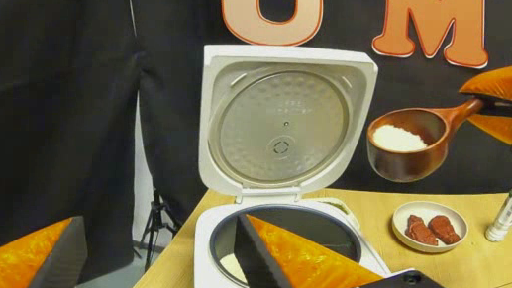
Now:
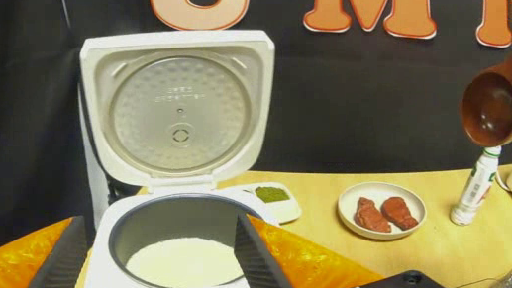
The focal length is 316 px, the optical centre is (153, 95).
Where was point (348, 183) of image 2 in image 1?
[400, 201]
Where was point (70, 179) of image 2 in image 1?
[119, 184]
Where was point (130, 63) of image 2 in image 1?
[249, 74]
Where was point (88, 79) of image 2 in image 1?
[207, 87]
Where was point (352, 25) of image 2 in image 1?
[415, 51]
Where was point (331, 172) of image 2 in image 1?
[384, 191]
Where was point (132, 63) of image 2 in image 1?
[251, 74]
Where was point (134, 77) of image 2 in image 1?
[250, 88]
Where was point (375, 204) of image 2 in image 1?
[424, 221]
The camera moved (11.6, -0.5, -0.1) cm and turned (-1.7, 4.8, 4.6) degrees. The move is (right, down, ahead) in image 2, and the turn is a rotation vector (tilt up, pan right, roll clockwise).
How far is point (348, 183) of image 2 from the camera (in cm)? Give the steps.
In image 1: (400, 201)
Lens distortion: too large to triangulate
Depth ~ 67.0 cm
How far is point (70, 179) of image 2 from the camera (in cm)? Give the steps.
In image 1: (119, 184)
Lens distortion: too large to triangulate
Depth ~ 106.7 cm
